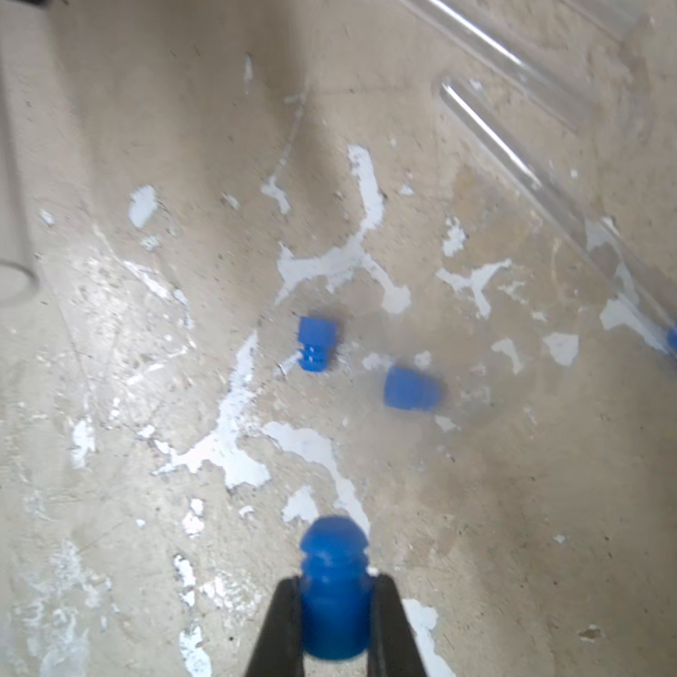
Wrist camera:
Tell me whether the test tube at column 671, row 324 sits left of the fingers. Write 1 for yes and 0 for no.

0

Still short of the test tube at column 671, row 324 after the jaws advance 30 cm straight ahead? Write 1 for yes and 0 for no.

0

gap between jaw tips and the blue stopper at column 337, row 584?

About 0.5 in.

